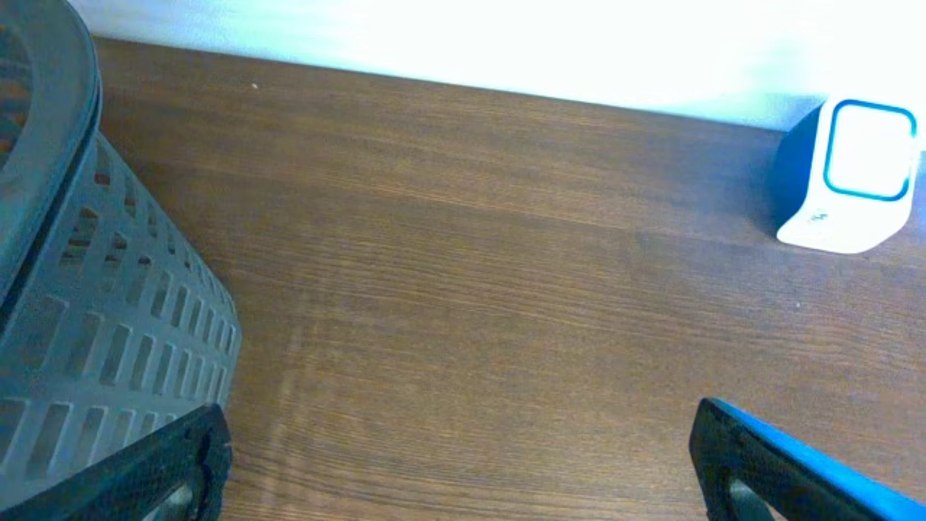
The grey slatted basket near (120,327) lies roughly 0.21 meters from the fingertips.
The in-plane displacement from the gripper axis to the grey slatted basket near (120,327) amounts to 0.16 meters left and 0.05 meters down.
